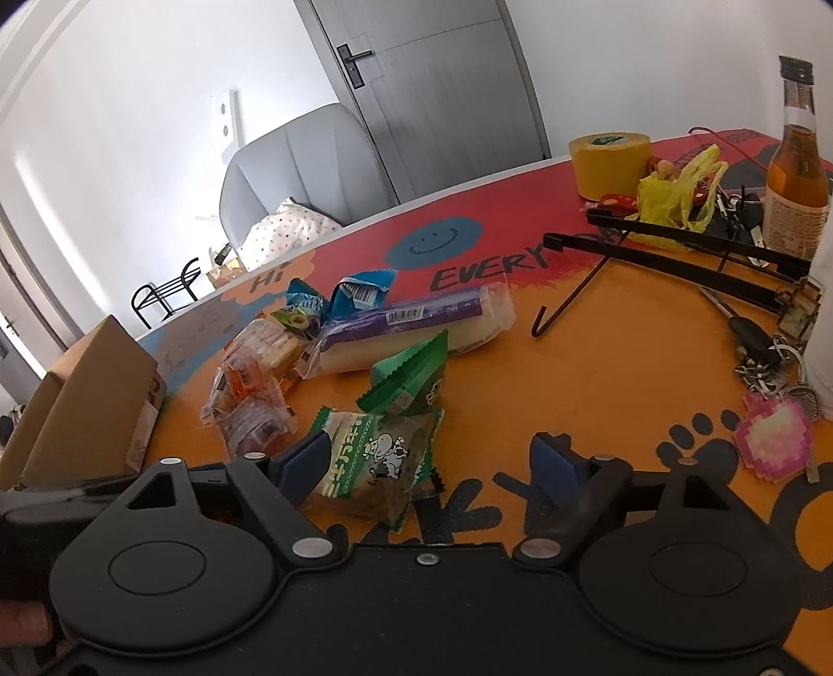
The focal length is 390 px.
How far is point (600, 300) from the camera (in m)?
0.226
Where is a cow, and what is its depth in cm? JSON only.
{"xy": [375, 458], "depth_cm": 16.7}
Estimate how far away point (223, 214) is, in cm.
91.4
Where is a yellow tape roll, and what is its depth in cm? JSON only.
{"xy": [609, 161], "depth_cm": 28.2}
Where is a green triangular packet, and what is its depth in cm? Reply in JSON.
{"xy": [411, 375], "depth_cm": 18.0}
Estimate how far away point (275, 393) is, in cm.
24.0
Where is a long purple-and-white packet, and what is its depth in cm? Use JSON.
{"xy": [411, 327], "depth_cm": 22.2}
